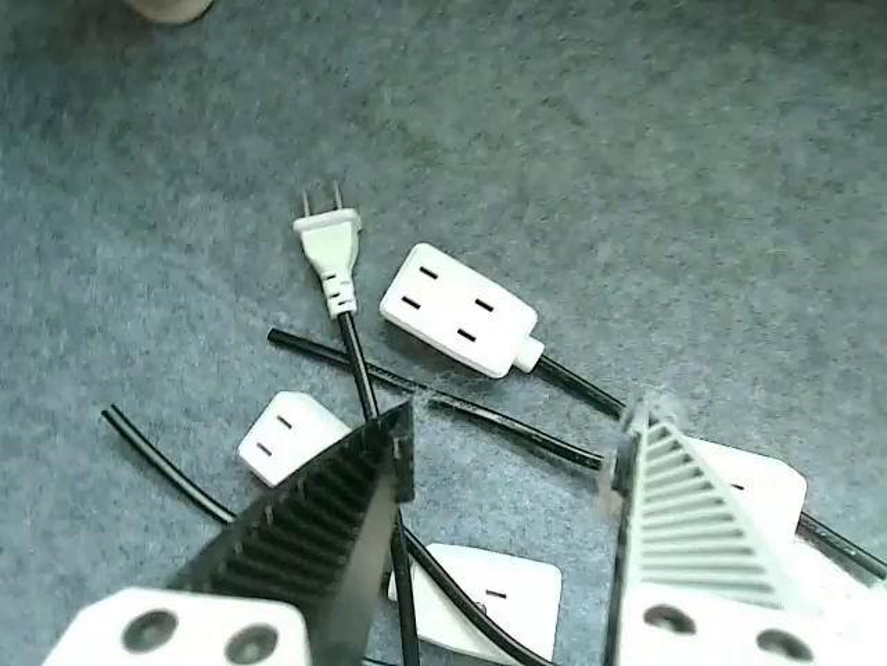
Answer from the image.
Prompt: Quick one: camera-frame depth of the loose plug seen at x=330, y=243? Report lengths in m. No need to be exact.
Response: I'd say 0.23 m.

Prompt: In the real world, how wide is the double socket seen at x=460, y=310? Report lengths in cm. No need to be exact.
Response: The double socket seen at x=460, y=310: about 3 cm.

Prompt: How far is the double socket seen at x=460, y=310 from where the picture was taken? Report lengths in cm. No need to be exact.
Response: 21 cm.

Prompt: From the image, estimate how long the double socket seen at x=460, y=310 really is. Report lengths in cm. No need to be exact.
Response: That's around 5 cm.

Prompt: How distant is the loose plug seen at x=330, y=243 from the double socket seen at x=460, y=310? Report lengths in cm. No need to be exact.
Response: Around 6 cm, point to point.

